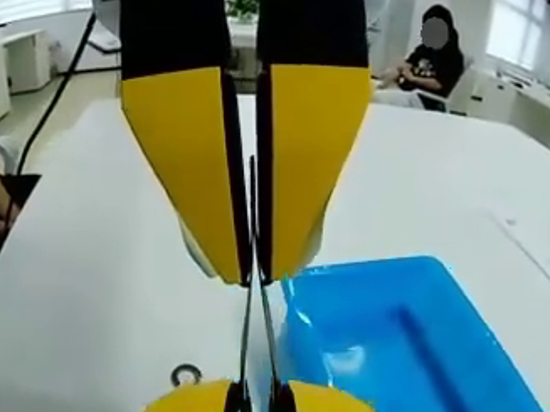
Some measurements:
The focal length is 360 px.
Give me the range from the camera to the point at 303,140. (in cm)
7.2 centimeters.
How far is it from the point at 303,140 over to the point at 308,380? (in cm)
15.4 centimeters.
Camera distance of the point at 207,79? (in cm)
6.7 centimeters.
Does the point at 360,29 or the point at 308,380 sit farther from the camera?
The point at 308,380.
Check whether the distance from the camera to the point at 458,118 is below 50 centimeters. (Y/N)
N.
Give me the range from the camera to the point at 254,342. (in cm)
22.9 centimeters.
